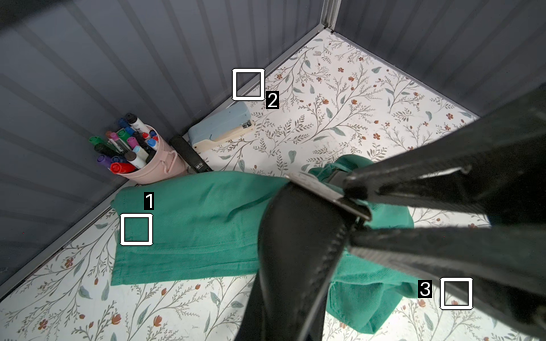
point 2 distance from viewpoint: 54.1 cm
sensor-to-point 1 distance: 36.6 cm
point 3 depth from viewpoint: 7.5 cm
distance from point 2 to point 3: 55.7 cm
